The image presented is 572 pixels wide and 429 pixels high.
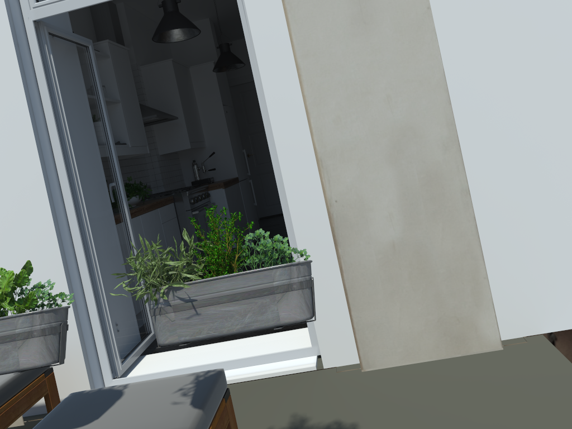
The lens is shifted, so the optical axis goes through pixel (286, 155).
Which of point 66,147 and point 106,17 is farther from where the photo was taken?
point 106,17

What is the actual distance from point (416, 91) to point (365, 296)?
965 mm

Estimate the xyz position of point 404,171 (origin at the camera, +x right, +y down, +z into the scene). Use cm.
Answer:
(54, 7, 223)

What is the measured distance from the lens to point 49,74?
2.69 meters

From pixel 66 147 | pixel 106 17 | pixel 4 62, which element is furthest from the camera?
pixel 106 17

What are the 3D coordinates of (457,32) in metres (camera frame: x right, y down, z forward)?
(0.79, -0.57, 2.27)

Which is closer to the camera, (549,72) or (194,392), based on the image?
(194,392)

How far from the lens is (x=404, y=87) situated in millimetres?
2213

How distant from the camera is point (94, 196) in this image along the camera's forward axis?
9572mm

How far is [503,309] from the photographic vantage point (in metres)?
2.29

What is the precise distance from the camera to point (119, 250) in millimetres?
8473

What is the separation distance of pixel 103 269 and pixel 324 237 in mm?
8003

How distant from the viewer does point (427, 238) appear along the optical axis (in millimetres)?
2226

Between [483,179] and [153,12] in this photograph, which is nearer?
[483,179]

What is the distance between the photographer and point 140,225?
3945 millimetres

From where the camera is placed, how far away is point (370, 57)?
7.30 ft

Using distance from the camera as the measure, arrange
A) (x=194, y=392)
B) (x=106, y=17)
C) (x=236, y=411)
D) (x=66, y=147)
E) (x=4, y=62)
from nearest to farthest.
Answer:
(x=194, y=392), (x=236, y=411), (x=4, y=62), (x=66, y=147), (x=106, y=17)

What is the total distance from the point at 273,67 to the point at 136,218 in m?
2.11

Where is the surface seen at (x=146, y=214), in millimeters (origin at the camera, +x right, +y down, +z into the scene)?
(-1164, 487, 4108)

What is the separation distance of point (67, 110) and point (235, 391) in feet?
31.4

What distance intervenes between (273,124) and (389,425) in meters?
1.36

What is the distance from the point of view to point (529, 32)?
87.8 inches

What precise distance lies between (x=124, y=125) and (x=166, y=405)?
3.20 metres
